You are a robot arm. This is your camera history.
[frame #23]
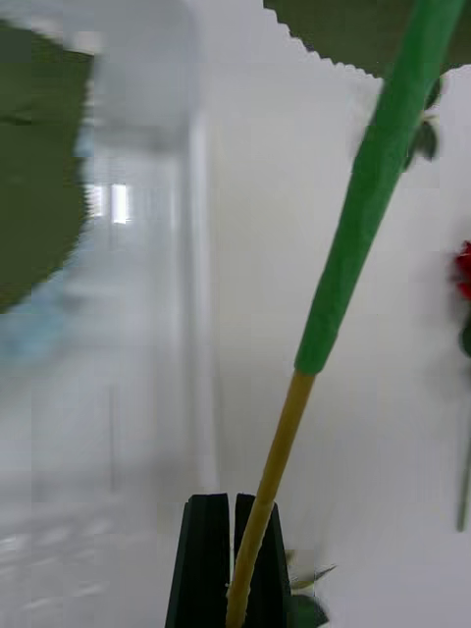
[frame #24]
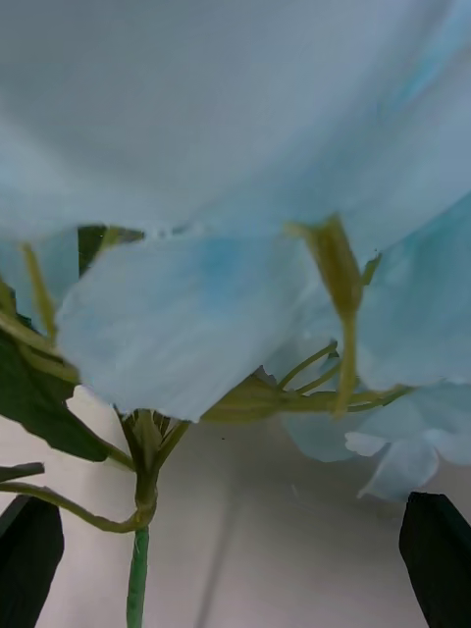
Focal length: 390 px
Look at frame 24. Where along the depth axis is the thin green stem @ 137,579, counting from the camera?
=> That's 12.6 cm.
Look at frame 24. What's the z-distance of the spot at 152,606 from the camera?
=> Roughly 13.1 cm.
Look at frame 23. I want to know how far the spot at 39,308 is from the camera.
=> Close to 28.0 cm.
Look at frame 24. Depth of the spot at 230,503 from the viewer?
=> I'd say 12.6 cm.
